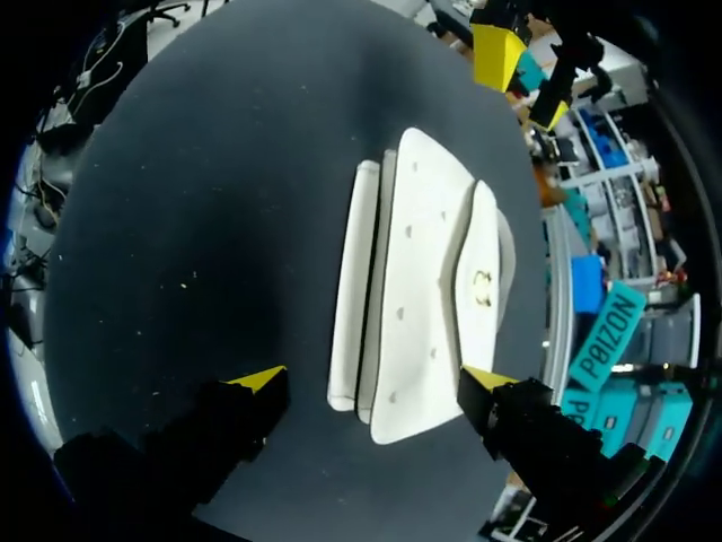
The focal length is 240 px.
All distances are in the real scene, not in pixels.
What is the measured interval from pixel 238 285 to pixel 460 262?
5.62 inches

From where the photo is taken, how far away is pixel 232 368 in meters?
0.122

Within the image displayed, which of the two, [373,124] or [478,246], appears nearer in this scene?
[478,246]

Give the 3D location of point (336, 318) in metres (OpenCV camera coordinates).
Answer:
(-0.025, 0.026, 0.162)

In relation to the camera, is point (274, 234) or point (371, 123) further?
point (371, 123)

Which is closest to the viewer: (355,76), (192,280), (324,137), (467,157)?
(192,280)

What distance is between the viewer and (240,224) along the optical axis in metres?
0.133

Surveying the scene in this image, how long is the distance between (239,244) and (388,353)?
11.0 cm

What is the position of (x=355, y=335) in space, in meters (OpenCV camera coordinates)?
(-0.013, 0.039, 0.169)

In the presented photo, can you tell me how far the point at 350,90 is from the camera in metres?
0.184

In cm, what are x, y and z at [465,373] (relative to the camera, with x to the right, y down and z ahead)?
(4.6, 4.6, 10.8)

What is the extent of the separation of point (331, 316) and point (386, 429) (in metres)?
0.083

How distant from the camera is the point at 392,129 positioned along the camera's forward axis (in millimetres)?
206

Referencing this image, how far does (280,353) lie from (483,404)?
120mm

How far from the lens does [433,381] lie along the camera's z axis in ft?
0.447

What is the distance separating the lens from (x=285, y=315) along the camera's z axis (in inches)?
5.71

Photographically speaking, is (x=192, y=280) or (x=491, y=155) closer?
(x=192, y=280)

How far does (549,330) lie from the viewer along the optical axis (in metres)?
0.657

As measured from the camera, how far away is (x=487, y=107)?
0.358 meters

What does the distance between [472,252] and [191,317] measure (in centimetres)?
19.1

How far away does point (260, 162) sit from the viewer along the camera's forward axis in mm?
140

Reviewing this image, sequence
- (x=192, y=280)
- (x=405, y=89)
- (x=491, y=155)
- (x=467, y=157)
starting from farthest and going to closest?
(x=491, y=155)
(x=467, y=157)
(x=405, y=89)
(x=192, y=280)

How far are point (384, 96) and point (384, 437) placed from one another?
30.5cm
